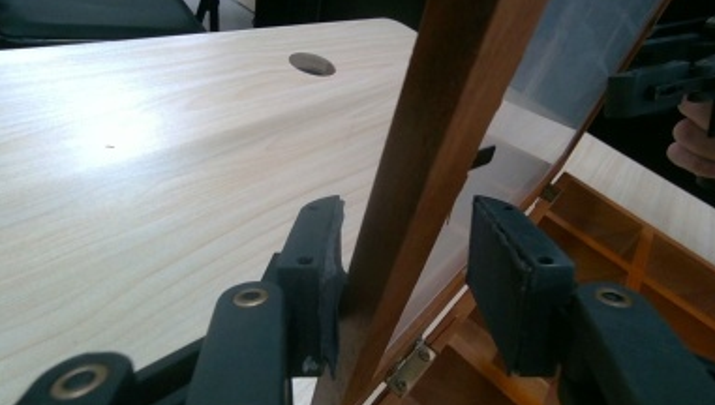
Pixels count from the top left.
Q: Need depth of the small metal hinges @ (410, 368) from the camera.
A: 5.9 inches.
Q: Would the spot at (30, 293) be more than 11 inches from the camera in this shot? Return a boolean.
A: False
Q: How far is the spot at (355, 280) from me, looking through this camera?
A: 3.2 inches.
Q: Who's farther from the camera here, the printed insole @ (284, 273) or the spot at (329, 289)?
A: Not visible.
